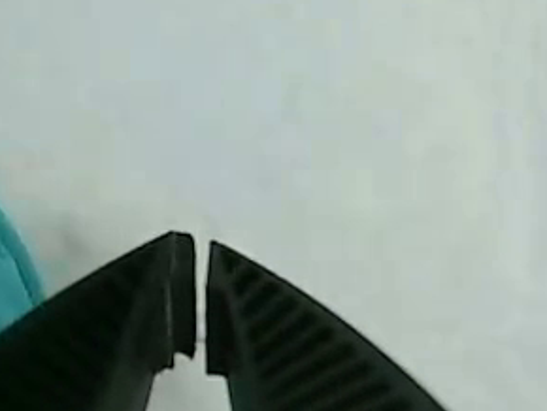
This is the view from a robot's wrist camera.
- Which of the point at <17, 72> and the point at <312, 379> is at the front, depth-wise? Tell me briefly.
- The point at <312, 379>, it seems.
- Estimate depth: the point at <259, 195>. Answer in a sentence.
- I'd estimate 6.9 in.
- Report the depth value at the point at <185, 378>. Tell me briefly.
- About 6.7 in from the camera.
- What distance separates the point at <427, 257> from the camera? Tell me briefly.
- About 6.6 in from the camera.
